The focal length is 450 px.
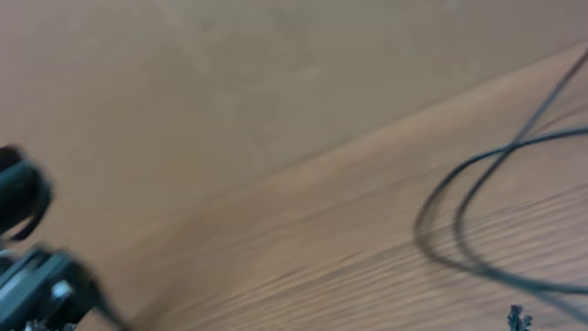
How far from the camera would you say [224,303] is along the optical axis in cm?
46.9

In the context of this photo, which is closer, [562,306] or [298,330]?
[562,306]

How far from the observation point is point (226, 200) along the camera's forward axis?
0.720m

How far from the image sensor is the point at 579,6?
513 millimetres

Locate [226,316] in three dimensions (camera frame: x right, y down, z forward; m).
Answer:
(-0.069, 0.153, 0.448)

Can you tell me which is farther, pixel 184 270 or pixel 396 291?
pixel 184 270

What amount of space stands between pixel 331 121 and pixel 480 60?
0.207 meters

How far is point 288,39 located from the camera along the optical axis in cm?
60.3

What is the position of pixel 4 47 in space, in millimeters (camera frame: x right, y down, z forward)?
(-458, -186, 707)

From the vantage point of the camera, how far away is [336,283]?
15.79 inches

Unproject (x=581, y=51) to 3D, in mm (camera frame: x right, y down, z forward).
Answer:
(323, -127, 511)

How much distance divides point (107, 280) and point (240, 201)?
0.255m

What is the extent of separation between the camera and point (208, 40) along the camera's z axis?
0.629 metres

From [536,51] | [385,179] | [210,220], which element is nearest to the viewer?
[385,179]

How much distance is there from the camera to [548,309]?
27.4cm

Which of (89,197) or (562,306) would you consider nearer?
(562,306)

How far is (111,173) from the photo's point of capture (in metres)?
0.786

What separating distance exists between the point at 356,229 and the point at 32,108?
0.609 m

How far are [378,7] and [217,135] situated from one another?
0.984 feet

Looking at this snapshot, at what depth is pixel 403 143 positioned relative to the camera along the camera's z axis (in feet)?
1.828

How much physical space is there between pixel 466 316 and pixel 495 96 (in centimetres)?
31.7

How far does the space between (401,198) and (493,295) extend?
16.8 centimetres

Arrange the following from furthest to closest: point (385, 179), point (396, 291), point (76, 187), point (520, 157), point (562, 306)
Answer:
point (76, 187) > point (385, 179) > point (520, 157) > point (396, 291) > point (562, 306)
